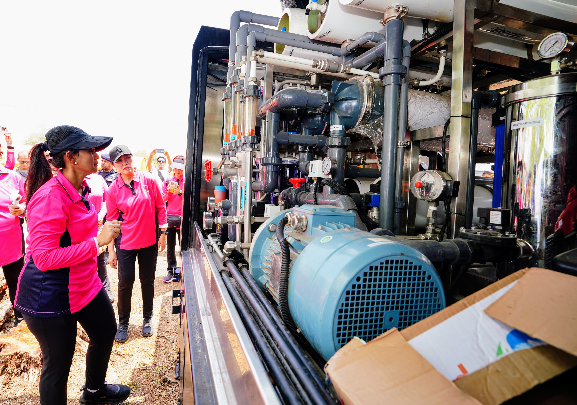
For the blue electric motor at (344, 278), the width is 1.2 feet.
At its longest, the gray pvc pipe at (390, 123) measures roughly 3.1 feet.
The estimate for the length of the woman wearing black cap at (135, 235) is 4.5 feet.
The physical width of the woman wearing black cap at (135, 235) comes out to 1.4 feet.
The true length of the sun visor hat at (72, 140), not its pixel size, is 0.9 feet.
The actual distance between the woman wearing black cap at (135, 235) and the blue electric motor at (344, 278) is close to 7.2 feet.
